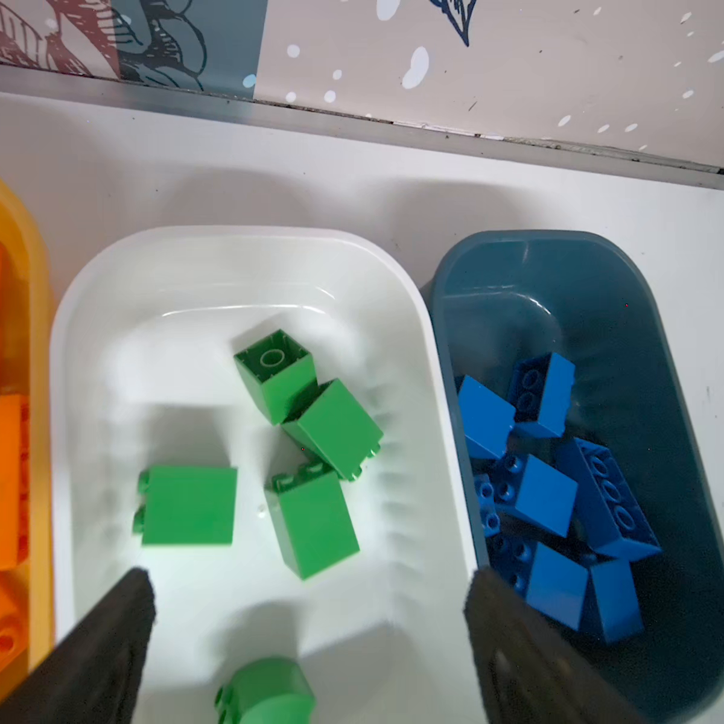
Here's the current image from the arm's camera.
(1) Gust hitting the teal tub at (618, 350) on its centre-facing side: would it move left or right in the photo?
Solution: right
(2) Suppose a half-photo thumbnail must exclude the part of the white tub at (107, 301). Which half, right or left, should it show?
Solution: right
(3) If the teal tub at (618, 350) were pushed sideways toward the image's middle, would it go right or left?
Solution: left
